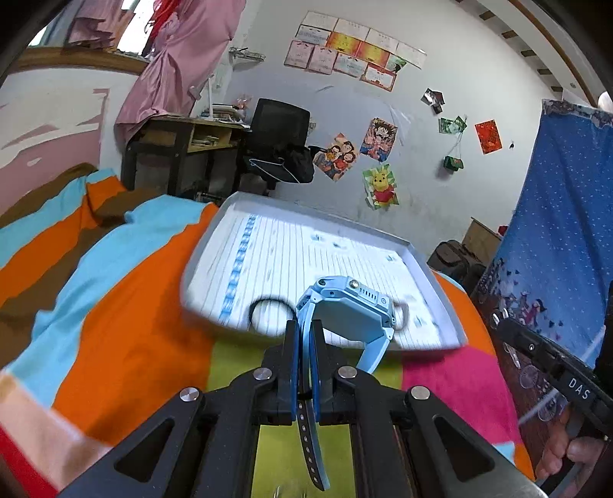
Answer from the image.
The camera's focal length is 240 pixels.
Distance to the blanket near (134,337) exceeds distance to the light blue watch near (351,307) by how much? approximately 0.2 feet
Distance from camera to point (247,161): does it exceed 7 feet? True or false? false
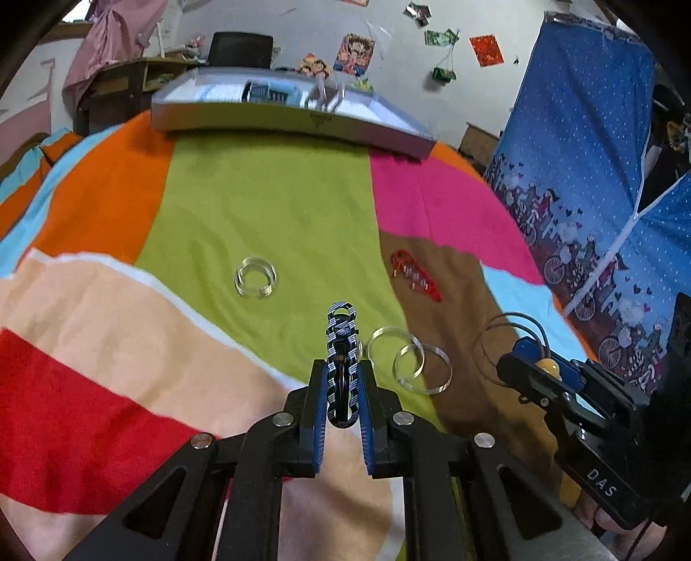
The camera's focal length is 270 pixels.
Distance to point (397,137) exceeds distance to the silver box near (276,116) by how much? approximately 0.2 feet
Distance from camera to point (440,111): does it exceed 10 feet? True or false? false
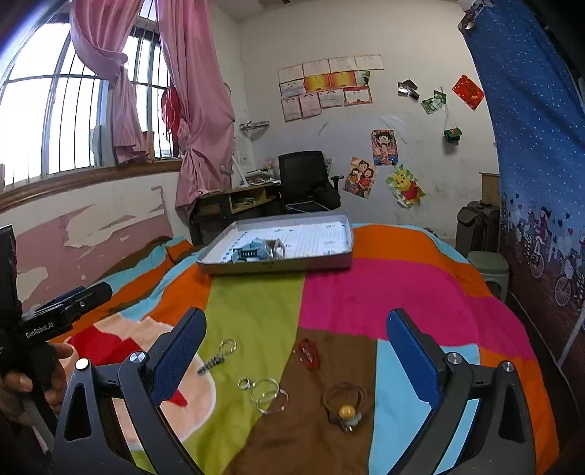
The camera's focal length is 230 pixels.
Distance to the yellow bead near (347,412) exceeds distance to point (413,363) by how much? approximately 0.4 feet
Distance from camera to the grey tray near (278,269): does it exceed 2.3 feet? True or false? false
